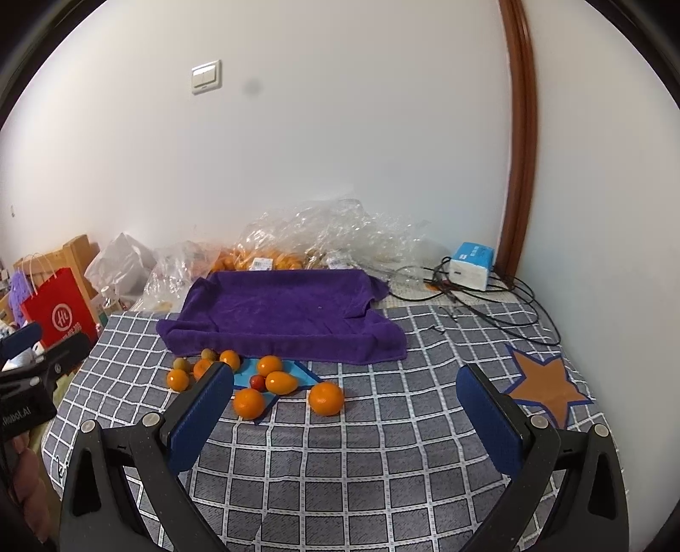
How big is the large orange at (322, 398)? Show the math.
Physical size: about 4.2 cm
Edge pixels: (307, 398), (344, 398)
Size in the image = 344 - 307 = 37 px
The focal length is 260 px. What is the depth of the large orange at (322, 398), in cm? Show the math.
Depth = focal length * physical size / size in the image = 260 * 4.2 / 37 = 29.5 cm
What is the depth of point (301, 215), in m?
0.599
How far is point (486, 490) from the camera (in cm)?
18.2
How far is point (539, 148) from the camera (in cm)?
44.0
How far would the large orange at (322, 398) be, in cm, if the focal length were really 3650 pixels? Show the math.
Depth = focal length * physical size / size in the image = 3650 * 4.2 / 37 = 414.3 cm
